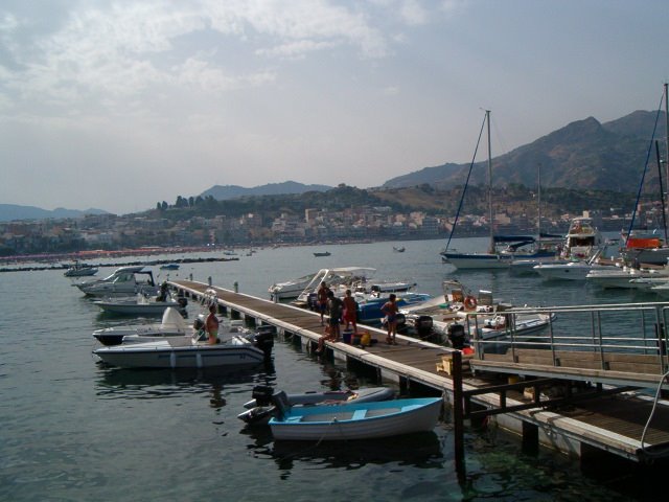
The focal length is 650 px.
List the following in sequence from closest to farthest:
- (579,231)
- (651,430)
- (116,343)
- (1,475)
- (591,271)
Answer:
(651,430), (1,475), (116,343), (591,271), (579,231)

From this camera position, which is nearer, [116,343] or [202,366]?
[202,366]

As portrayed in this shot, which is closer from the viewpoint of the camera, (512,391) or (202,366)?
(512,391)

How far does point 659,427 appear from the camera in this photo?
1102cm

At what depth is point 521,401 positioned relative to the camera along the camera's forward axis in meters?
13.4

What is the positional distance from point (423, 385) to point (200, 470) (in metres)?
6.88

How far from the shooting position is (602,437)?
35.4 ft

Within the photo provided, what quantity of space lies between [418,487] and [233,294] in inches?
1388

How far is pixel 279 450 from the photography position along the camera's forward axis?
539 inches

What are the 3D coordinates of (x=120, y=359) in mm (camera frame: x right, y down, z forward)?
(-7290, 3689, 22125)

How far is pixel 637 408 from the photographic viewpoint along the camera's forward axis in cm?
1230

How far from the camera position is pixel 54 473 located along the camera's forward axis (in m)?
12.9

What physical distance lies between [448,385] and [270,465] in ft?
15.6

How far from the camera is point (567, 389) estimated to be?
12.9 m

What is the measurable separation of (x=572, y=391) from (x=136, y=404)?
37.9 feet

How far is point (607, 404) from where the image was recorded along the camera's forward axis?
41.7ft

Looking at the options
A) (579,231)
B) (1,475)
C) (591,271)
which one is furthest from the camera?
(579,231)

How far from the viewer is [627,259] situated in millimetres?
52188

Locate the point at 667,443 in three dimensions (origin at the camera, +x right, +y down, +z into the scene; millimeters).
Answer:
(5204, 3014, 10141)

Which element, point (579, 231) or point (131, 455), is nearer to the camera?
point (131, 455)

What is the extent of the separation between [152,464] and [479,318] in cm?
1457

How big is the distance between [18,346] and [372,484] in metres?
24.5

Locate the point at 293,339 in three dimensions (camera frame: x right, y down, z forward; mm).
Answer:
(-1768, 3782, 27781)
